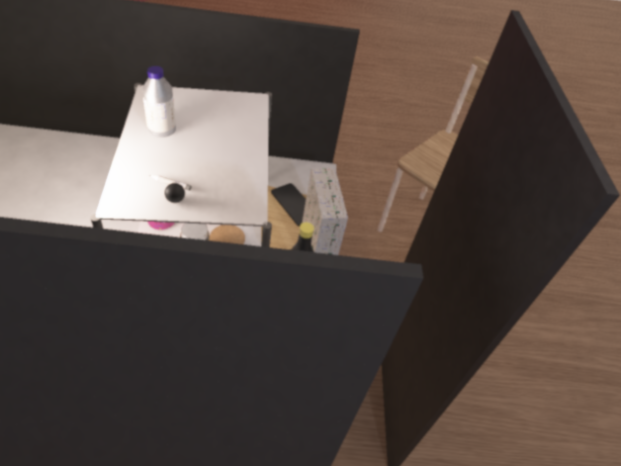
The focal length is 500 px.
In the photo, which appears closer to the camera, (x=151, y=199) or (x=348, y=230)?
(x=151, y=199)

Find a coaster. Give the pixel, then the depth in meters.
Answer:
[227,234], 1.305 meters

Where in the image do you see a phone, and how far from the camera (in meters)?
(291, 201), 1.418 meters

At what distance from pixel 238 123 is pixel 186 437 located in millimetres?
685

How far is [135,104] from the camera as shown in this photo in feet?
3.778

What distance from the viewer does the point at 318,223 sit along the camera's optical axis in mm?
1137

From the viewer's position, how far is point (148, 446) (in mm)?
1030

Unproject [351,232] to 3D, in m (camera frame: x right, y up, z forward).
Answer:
(0.211, 0.006, 2.584)

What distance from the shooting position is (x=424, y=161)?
2.302m

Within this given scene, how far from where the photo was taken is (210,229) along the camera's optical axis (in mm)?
1316

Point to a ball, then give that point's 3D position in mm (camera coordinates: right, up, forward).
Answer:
(174, 192), at (-256, 77, 930)

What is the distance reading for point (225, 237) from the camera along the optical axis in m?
1.297

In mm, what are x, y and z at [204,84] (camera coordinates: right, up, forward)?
(-338, 472, 1569)

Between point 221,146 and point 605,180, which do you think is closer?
point 605,180

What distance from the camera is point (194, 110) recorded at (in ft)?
3.817

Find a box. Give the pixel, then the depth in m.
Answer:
[325,211], 1.120 m

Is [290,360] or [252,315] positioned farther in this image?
[290,360]

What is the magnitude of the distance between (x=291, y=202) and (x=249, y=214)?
1.504ft

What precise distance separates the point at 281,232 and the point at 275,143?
1.630 ft

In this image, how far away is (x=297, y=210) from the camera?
1.398 m

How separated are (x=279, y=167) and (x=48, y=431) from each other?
909 mm
